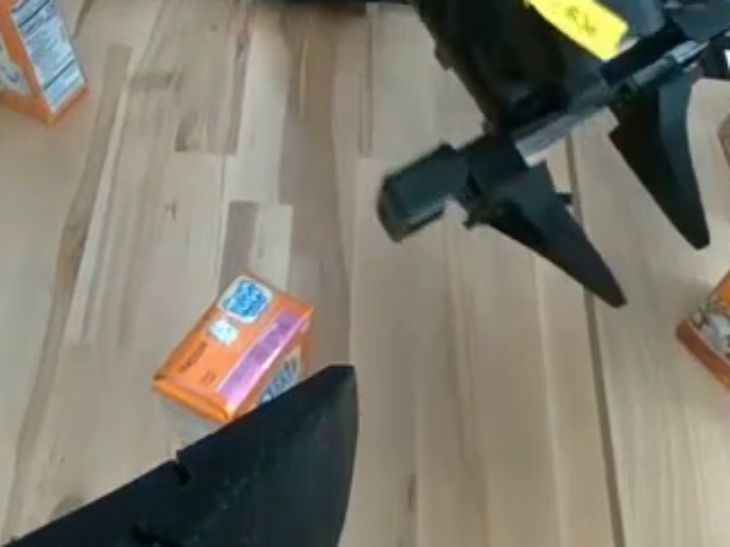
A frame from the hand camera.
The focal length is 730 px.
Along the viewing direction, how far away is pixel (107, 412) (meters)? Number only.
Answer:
0.47
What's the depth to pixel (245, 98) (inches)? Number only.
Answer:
23
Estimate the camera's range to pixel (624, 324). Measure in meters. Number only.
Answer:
0.52
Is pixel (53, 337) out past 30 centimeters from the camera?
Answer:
yep
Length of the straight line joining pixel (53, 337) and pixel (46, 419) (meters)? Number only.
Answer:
0.05
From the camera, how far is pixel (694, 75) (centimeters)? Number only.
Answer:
30
